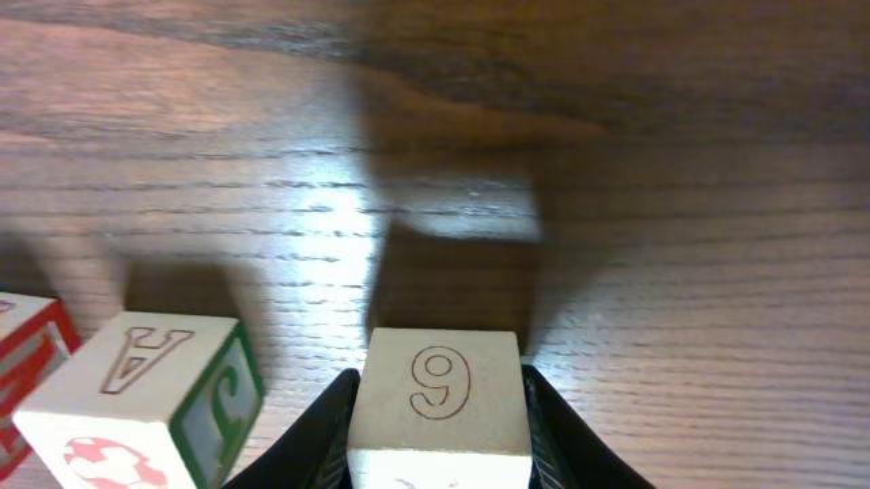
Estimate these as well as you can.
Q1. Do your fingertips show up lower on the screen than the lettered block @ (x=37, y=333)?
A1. yes

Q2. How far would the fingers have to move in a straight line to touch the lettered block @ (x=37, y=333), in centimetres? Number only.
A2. 9.2

